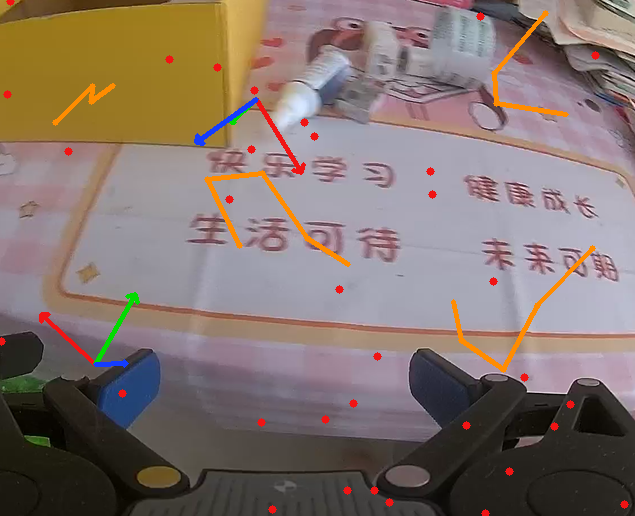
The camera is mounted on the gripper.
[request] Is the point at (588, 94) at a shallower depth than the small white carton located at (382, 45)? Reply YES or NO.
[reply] NO
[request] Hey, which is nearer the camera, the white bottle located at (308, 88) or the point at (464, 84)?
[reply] white bottle located at (308, 88)
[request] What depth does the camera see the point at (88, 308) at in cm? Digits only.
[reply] 22.4
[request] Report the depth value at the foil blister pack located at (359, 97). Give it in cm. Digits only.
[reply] 34.2
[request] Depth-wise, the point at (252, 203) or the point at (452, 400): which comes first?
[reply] point at (452, 400)
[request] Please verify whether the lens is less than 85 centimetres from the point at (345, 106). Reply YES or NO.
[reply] YES
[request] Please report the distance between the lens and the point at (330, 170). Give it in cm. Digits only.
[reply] 30.8
